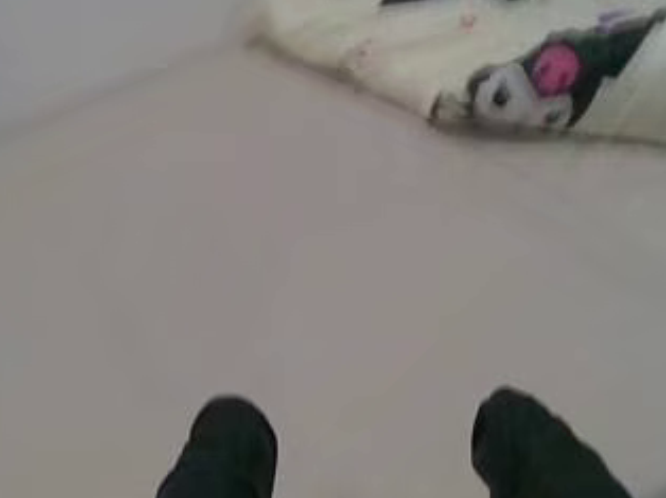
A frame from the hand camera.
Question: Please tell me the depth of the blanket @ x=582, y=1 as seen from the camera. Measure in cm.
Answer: 99.1cm

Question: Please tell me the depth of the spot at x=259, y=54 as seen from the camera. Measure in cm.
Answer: 111.6cm

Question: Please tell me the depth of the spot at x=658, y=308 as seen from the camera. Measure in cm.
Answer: 65.5cm

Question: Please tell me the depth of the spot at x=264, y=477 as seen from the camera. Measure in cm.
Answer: 9.1cm

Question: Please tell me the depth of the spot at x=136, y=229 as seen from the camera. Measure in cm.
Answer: 82.5cm

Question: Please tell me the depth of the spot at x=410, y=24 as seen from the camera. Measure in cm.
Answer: 98.5cm

